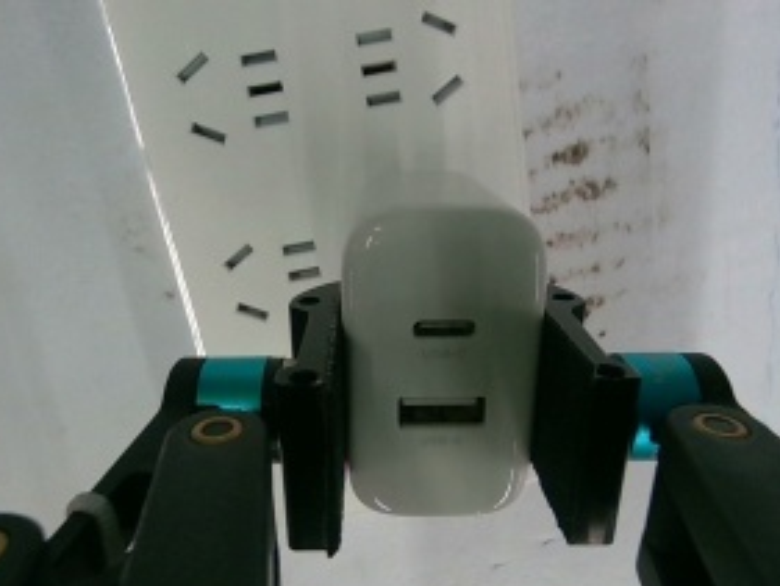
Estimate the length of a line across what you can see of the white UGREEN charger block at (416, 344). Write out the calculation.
True size ≈ 3.0 cm
Edges: (348, 344), (537, 344)
Size in the image = 537 - 348 = 189 px
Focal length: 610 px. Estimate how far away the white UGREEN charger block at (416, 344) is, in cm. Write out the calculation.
Distance from the camera = focal length · true size / size in the image = 610 · 3.0 / 189 = 9.7 cm
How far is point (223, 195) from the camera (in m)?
0.138
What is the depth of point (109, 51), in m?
0.152
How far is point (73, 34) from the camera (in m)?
0.150
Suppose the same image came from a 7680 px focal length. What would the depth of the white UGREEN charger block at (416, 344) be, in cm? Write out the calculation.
Distance from the camera = focal length · true size / size in the image = 7680 · 3.0 / 189 = 121.9 cm
